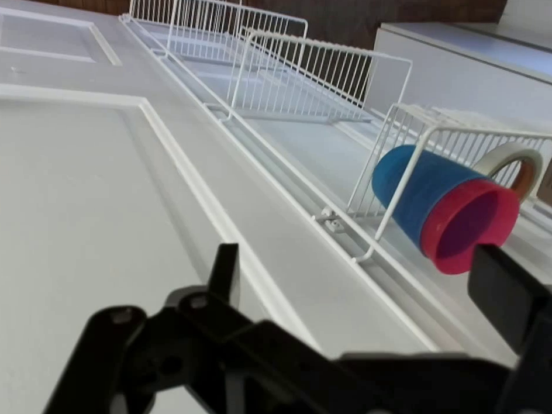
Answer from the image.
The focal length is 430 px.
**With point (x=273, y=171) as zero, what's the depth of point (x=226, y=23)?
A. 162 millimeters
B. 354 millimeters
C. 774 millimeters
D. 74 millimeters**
C.

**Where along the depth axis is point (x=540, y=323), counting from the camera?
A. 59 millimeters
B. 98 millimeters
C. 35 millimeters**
B.

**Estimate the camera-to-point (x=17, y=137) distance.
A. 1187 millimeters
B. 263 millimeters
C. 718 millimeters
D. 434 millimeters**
D.

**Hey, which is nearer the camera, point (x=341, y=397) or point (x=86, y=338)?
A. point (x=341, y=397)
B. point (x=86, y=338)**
A.

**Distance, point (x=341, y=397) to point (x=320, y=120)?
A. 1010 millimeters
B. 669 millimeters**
B.

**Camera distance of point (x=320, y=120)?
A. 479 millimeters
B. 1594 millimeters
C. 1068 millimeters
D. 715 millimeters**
D.

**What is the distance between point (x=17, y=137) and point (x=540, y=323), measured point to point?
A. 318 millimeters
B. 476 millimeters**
B.

